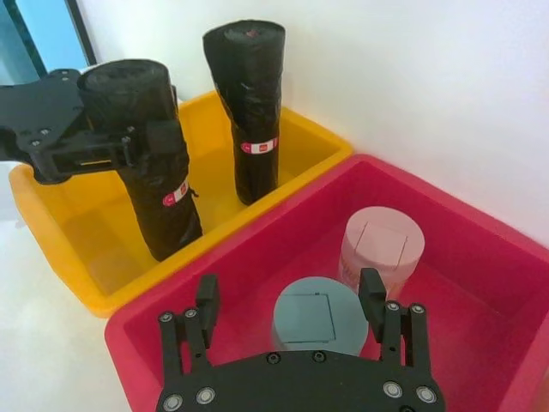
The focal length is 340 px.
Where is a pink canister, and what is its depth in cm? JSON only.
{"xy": [382, 245], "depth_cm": 20.9}
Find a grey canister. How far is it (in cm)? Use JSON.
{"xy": [313, 313], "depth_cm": 17.5}
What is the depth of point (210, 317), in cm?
14.7
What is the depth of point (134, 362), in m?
0.169
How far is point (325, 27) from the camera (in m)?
0.276
